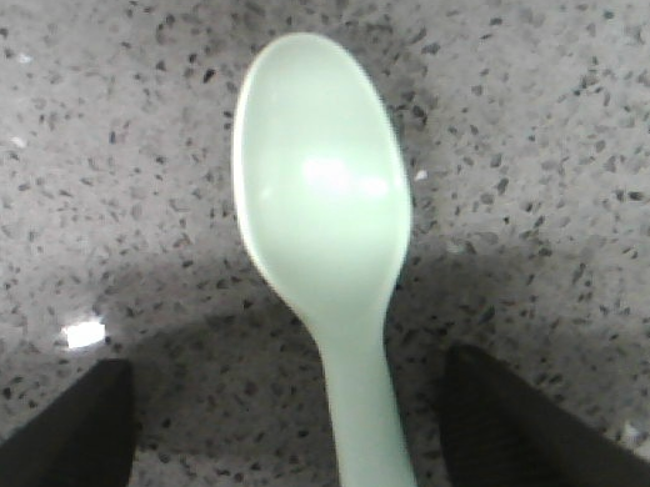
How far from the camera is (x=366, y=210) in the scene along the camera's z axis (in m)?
0.116

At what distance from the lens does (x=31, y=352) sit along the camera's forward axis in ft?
0.407

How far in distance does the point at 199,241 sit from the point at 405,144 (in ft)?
0.152

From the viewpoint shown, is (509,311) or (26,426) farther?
(509,311)

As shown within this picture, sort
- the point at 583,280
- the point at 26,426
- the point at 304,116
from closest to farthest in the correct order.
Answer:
the point at 26,426
the point at 304,116
the point at 583,280

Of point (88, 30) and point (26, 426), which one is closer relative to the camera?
point (26, 426)

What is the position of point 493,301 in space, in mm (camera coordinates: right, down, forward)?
(35, 12, 131)

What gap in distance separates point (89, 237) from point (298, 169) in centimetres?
4.6

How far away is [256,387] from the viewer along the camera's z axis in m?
0.128

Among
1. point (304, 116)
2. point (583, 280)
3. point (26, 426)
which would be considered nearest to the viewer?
point (26, 426)

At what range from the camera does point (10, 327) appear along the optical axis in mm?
123

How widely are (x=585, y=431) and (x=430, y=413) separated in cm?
4.3

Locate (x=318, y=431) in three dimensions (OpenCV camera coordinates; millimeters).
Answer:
(-2, 39, 130)

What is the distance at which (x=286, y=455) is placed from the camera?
0.130 m

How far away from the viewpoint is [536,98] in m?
0.128

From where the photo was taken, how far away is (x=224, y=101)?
0.401 ft

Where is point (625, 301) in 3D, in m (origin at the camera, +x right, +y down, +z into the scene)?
(0.062, 0.012, 0.133)

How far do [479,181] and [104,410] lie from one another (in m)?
0.084

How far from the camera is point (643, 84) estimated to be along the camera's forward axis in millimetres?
130

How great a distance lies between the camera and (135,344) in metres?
0.126

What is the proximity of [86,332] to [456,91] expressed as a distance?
90mm
